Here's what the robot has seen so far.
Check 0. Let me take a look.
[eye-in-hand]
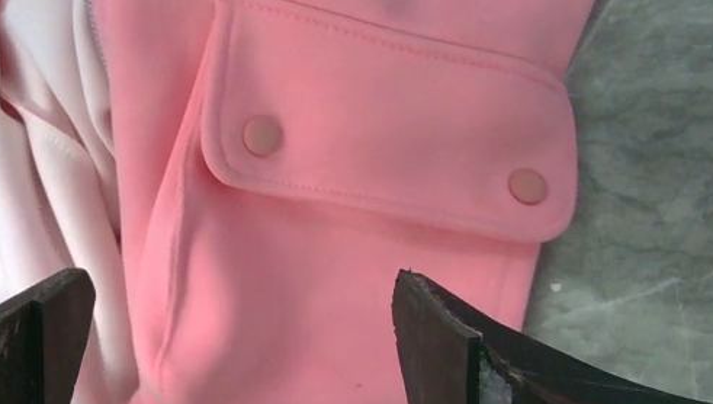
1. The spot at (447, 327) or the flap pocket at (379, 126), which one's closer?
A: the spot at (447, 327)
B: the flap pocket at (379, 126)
A: the spot at (447, 327)
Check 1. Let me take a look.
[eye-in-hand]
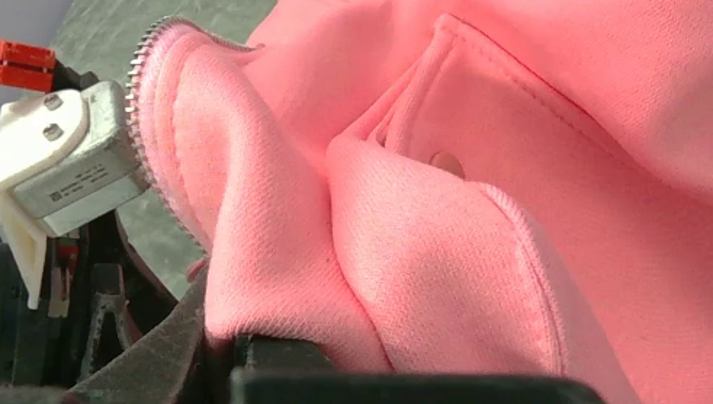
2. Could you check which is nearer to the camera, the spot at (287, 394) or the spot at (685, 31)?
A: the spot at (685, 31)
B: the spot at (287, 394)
B: the spot at (287, 394)
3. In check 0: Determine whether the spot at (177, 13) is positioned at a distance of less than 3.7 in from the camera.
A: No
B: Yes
A: No
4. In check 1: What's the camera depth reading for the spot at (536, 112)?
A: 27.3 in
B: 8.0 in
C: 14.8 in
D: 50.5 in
B: 8.0 in
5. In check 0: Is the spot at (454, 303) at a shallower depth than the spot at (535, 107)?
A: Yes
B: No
A: Yes
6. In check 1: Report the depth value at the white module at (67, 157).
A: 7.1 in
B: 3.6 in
A: 7.1 in
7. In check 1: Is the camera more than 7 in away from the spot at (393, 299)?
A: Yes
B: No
B: No
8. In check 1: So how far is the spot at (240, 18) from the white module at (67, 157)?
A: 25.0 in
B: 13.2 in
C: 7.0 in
B: 13.2 in
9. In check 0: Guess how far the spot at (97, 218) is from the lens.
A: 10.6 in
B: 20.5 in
A: 10.6 in
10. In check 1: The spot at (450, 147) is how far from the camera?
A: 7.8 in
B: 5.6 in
A: 7.8 in
